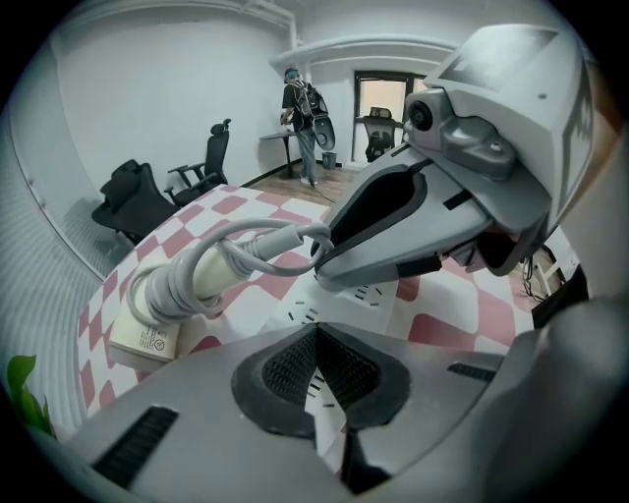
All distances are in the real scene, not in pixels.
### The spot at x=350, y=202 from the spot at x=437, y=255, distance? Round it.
Close to 0.08 m.

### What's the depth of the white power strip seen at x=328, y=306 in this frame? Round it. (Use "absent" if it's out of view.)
Somewhere near 0.12 m.

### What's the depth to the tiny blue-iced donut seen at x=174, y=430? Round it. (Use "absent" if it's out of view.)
absent

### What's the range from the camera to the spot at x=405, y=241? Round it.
Roughly 0.09 m from the viewpoint.

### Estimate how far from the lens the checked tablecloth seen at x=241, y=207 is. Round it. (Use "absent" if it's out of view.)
Estimated at 0.30 m.

